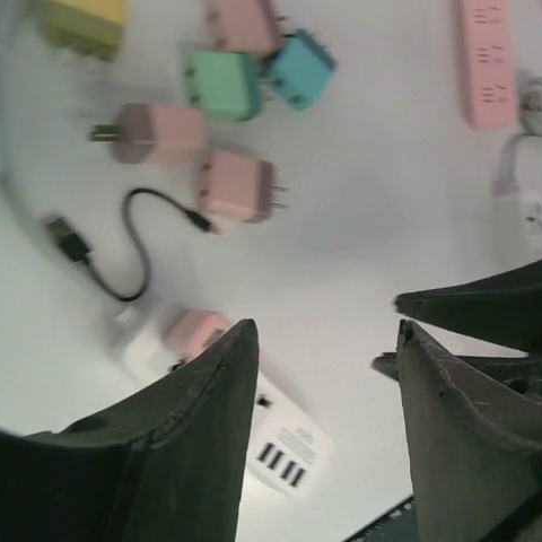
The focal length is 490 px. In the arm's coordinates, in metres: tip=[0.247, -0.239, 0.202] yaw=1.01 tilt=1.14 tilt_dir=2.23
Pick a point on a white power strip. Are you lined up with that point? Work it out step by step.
White power strip: pixel (291, 446)
Where the gripper would land if it went straight down: (172, 337)
Gap right in the picture ≈ 0.090 m
Gap up in the picture ≈ -0.071 m
Picture right, in the arm's axes = (cos(yaw), sin(yaw)) = (cos(1.01), sin(1.01)) = (0.532, 0.847)
Picture up, in the arm's axes = (-sin(yaw), cos(yaw)) = (-0.847, 0.532)
Move = gap right × picture right + gap up × picture up = 0.090 × (0.532, 0.847) + (-0.071) × (-0.847, 0.532) = (0.108, 0.038) m
New position = tip + move = (0.247, -0.239) + (0.108, 0.038) = (0.355, -0.201) m
Distance to move = √(0.108² + 0.038²) = 0.114 m
Lined up (within 0.02 m)? 0.114 ≥ 0.02, so no
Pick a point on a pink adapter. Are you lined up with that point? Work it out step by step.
Pink adapter: pixel (155, 134)
Where the gripper would land if it went straight down: (172, 337)
Gap right in the picture ≈ -0.012 m
Gap up in the picture ≈ 0.114 m
Picture right, in the arm's axes = (cos(yaw), sin(yaw)) = (cos(1.01), sin(1.01)) = (0.532, 0.847)
Picture up, in the arm's axes = (-sin(yaw), cos(yaw)) = (-0.847, 0.532)
Move = gap right × picture right + gap up × picture up = -0.012 × (0.532, 0.847) + 0.114 × (-0.847, 0.532) = (-0.103, 0.050) m
New position = tip + move = (0.247, -0.239) + (-0.103, 0.050) = (0.144, -0.189) m
Distance to move = √((-0.103)² + 0.050²) = 0.114 m
Lined up (within 0.02 m)? 0.114 ≥ 0.02, so no
